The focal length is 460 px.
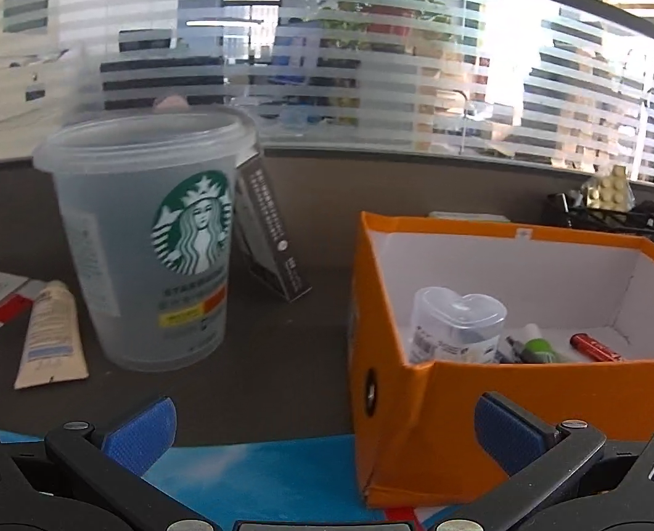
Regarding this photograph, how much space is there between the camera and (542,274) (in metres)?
0.383

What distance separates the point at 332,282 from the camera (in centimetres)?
47.7

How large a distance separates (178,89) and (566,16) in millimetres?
436

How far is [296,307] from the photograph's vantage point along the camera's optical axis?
43.2 cm

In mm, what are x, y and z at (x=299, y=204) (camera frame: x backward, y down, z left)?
(-479, -64, 29)

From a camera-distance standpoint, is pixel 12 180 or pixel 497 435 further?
pixel 12 180

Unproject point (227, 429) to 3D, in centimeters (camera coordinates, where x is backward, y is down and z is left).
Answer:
(-28.3, 10.7, 6.6)

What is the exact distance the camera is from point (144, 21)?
0.388 meters

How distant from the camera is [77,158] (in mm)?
244

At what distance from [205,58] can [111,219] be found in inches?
9.07

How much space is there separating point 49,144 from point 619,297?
20.09 inches

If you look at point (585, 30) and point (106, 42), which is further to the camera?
point (585, 30)

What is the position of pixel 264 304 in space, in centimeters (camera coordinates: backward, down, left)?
(-43.5, 3.7, 5.9)

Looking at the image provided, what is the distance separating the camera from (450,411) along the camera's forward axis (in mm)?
194

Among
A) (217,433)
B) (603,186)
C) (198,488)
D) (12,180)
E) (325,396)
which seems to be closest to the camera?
(198,488)

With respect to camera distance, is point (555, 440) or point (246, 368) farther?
point (246, 368)

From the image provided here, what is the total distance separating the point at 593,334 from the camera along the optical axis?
404mm

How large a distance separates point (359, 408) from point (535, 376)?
0.393 feet

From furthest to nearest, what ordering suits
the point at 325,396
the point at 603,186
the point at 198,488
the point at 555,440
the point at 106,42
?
the point at 603,186
the point at 106,42
the point at 325,396
the point at 198,488
the point at 555,440

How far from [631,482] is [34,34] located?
21.94 inches

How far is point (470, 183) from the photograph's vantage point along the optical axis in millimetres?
489

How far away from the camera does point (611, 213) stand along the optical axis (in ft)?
1.553

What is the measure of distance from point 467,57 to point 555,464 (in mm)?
459
